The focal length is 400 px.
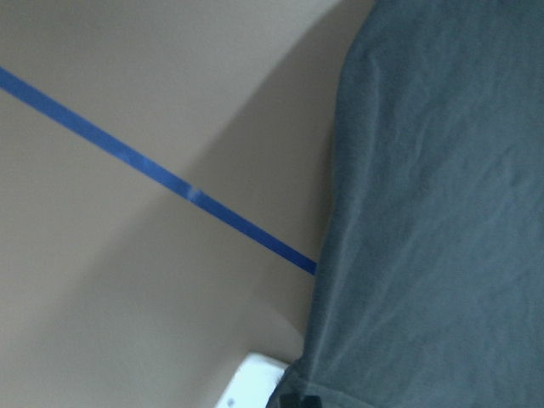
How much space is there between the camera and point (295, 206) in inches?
11.62

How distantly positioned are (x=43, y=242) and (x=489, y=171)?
0.336 meters

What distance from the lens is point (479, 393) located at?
35.4 centimetres

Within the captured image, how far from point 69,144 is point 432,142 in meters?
0.253

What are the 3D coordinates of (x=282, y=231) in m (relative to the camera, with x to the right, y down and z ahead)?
(0.008, 0.019, 0.296)

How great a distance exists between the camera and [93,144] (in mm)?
233

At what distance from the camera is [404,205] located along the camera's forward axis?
0.992 ft

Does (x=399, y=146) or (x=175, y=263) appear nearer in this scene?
(x=175, y=263)

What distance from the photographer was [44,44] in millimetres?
215

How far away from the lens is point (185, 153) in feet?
0.841

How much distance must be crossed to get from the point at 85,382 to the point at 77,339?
0.105ft

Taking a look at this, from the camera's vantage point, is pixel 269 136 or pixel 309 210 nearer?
pixel 269 136

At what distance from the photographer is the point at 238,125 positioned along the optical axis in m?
0.266

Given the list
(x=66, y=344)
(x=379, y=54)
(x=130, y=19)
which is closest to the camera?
(x=130, y=19)

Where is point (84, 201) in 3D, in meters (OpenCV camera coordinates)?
(-0.113, -0.003, 0.238)

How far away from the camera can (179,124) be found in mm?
251

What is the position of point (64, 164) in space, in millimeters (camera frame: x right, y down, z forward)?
(-121, -24, 229)

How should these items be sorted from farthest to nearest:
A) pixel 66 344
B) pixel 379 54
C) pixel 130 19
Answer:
pixel 379 54 > pixel 66 344 > pixel 130 19

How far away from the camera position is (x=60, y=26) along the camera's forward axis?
21.6cm

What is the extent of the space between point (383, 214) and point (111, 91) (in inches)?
8.01

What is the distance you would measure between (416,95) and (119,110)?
20.9cm

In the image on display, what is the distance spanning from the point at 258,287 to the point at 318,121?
0.430 feet
